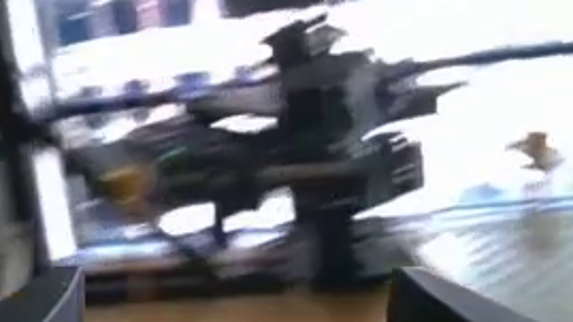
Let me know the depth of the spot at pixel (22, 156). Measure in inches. I'd say 29.5 inches.
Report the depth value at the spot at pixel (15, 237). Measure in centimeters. That's 75.7 centimeters.
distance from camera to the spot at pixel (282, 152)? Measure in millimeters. That's 620 millimeters.
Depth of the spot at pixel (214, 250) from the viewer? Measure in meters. The camera is 0.805 meters from the spot at pixel (214, 250).
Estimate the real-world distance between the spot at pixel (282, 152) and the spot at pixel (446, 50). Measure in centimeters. Approximately 284.4 centimeters.
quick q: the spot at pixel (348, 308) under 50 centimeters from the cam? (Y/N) N.
